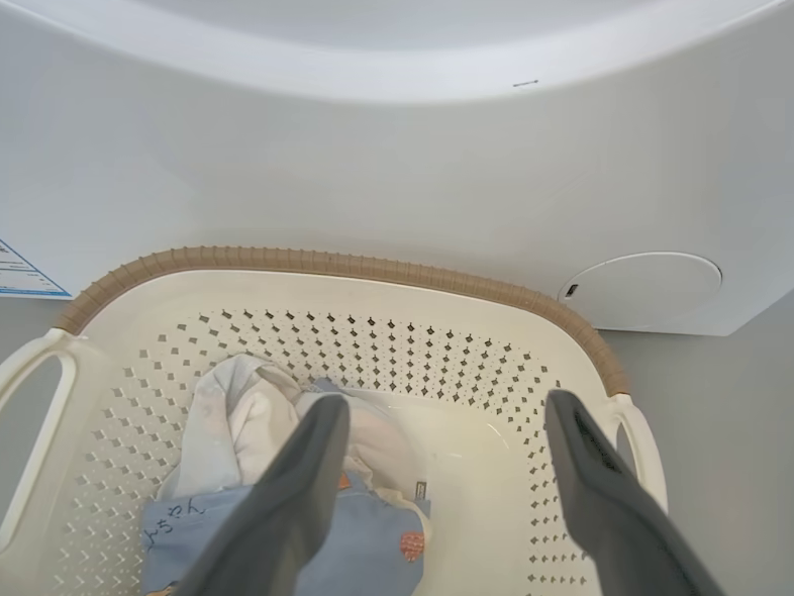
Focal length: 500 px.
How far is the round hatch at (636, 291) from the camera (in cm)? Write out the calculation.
True size ≈ 10.9 cm
Endpoints: (559, 291), (718, 291)
Size in the image = 718 - 559 = 159 px
Depth = focal length * true size / size in the image = 500 * 10.9 / 159 = 34.3 cm
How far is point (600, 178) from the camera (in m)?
0.234
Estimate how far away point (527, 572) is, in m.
0.312
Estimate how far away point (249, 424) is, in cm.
29.1
